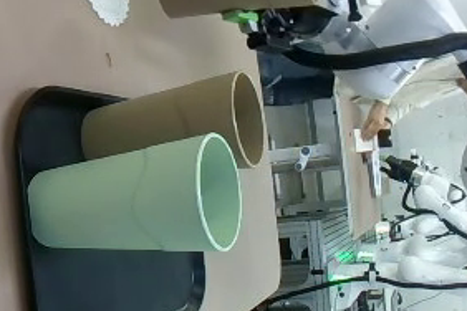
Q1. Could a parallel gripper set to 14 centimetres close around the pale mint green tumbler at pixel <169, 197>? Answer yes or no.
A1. yes

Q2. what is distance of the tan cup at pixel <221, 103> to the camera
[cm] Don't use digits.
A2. forty-nine centimetres

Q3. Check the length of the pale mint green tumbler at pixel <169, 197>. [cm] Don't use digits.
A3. seventeen centimetres

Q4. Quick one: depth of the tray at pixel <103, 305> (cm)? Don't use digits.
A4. fifty-seven centimetres

